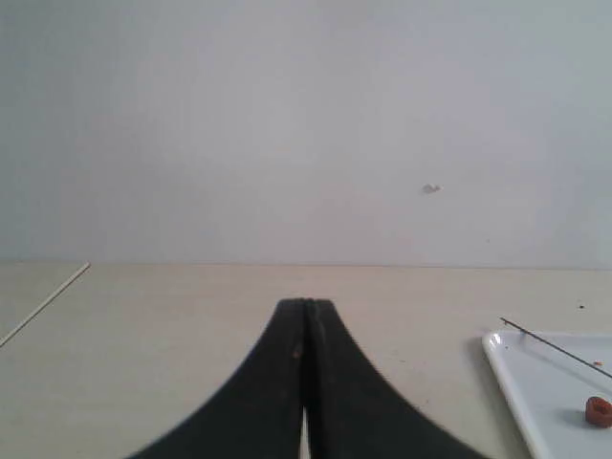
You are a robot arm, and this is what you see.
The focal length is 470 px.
Query: Estimate the camera's range to the white tray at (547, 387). Use cm.
Result: about 45.3 centimetres
Query: In the photo, does the white tray appear to the left of the hand?
Result: no
